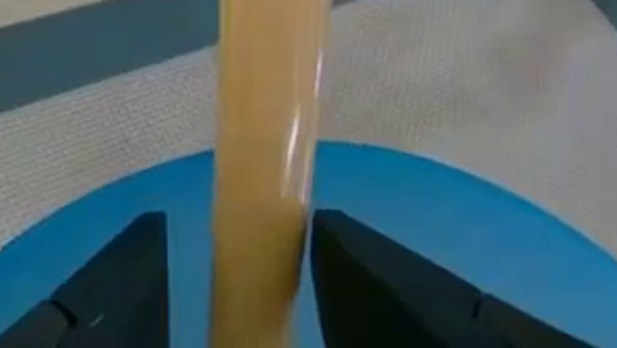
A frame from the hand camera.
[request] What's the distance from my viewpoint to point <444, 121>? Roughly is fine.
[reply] 24 cm
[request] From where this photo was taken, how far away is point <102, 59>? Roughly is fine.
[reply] 19 cm
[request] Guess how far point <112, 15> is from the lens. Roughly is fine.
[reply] 19 cm
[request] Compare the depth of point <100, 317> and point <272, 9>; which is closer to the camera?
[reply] point <100, 317>
